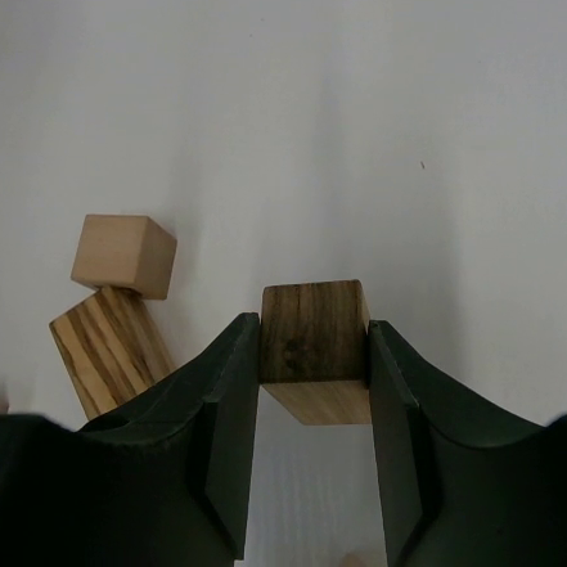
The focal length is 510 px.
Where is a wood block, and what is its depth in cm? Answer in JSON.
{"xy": [109, 342], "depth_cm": 19.5}
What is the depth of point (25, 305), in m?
0.239
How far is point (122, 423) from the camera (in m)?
0.076
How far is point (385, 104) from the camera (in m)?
0.242
